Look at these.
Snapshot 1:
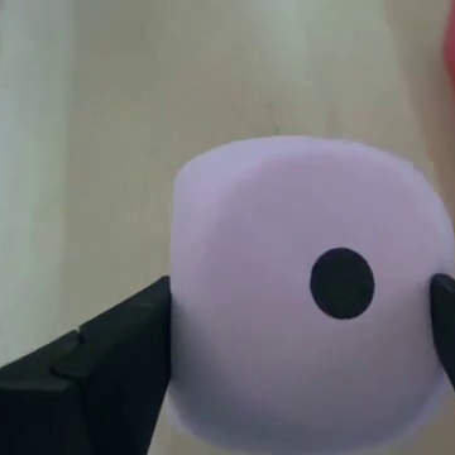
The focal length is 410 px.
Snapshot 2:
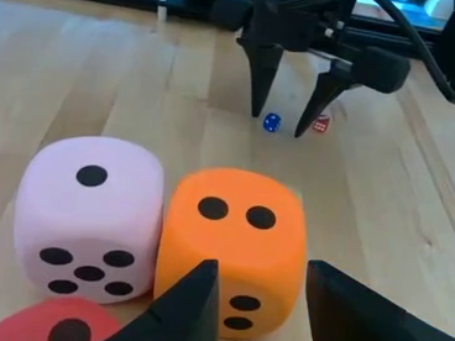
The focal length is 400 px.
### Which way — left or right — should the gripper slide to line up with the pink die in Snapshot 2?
left

